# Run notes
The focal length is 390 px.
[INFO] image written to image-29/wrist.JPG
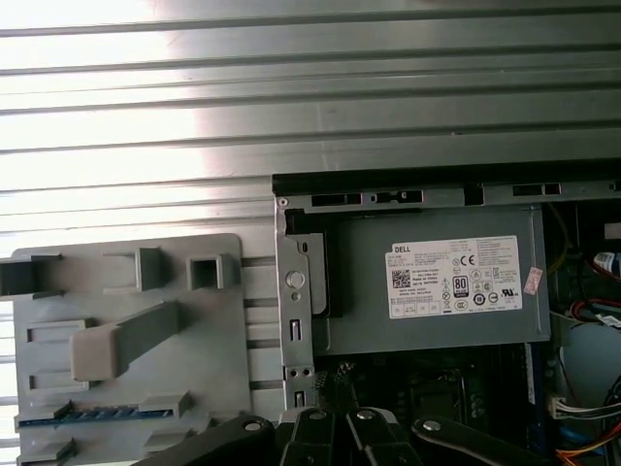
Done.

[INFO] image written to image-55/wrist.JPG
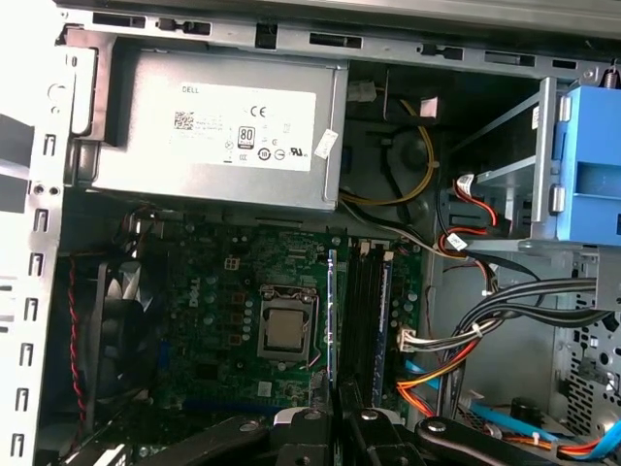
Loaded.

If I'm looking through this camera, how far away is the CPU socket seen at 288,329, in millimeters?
339 millimeters
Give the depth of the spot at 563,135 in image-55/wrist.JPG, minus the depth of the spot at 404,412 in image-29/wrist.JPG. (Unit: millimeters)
-148 millimeters
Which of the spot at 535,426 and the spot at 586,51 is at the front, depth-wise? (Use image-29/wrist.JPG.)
the spot at 535,426
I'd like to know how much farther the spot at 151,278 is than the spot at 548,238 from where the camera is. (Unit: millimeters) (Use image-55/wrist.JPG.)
75 millimeters
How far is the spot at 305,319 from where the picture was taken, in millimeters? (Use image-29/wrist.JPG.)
203 millimeters
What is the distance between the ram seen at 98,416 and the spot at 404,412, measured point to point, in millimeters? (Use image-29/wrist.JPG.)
278 millimeters
